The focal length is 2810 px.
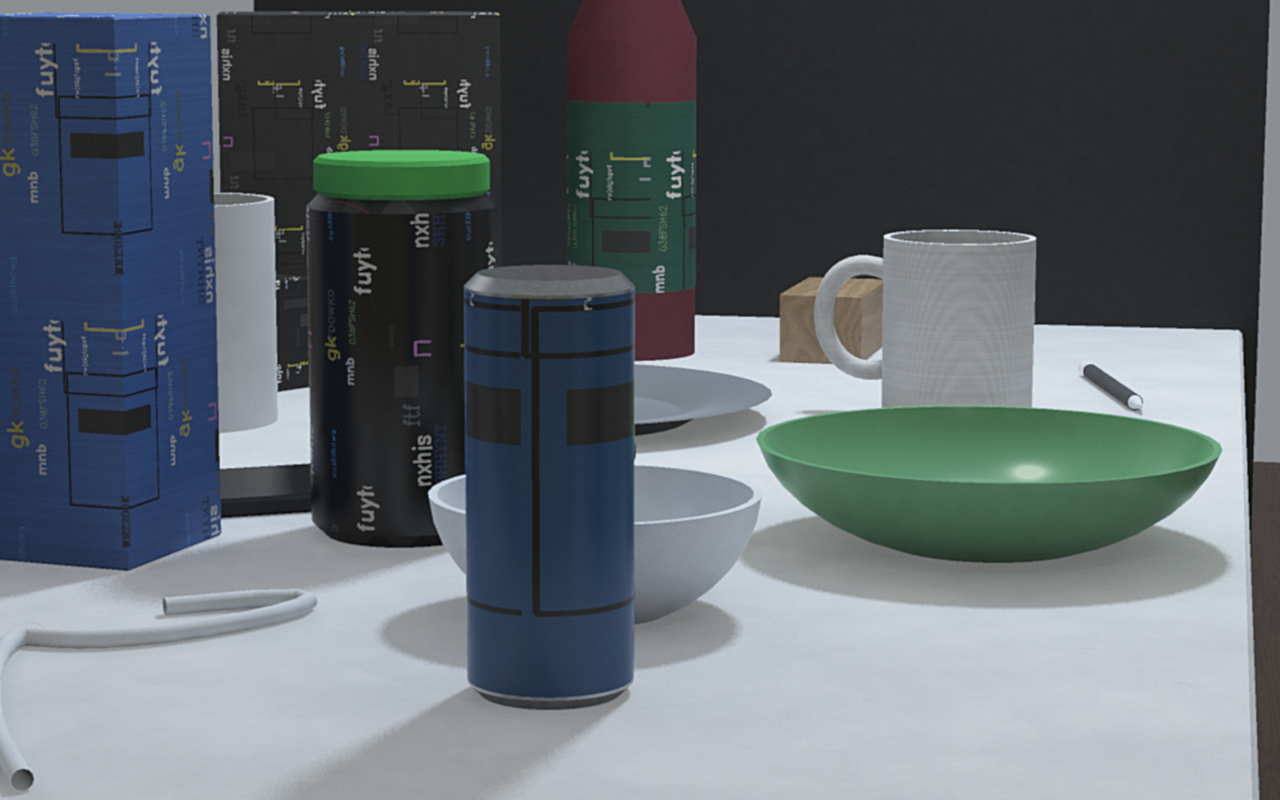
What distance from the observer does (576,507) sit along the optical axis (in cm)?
86.0

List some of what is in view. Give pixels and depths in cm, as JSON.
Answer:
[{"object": "box", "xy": [107, 289], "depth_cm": 105.4}, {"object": "can", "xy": [549, 484], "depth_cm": 85.7}]

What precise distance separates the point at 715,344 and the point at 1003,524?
677mm

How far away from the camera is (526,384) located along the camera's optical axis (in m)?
0.853

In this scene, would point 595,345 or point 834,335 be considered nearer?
point 595,345

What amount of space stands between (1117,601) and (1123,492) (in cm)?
4.5

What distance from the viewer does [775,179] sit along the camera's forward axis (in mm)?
1825

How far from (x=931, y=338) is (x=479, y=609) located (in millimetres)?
570

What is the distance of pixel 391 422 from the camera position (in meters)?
1.099

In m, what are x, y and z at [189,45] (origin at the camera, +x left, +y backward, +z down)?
(0.175, -1.091, -0.138)

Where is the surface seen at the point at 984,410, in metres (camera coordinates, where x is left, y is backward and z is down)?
(-0.148, -1.208, 0.005)

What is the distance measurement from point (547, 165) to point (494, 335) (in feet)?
3.309

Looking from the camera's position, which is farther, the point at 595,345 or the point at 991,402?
the point at 991,402

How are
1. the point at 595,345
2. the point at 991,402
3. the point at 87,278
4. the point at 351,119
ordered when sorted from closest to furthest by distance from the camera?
the point at 595,345
the point at 87,278
the point at 991,402
the point at 351,119

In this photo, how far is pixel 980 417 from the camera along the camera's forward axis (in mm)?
1207

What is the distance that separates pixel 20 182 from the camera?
1061 mm

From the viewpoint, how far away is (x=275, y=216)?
1.601 metres

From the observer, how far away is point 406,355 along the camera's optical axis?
109.5 cm
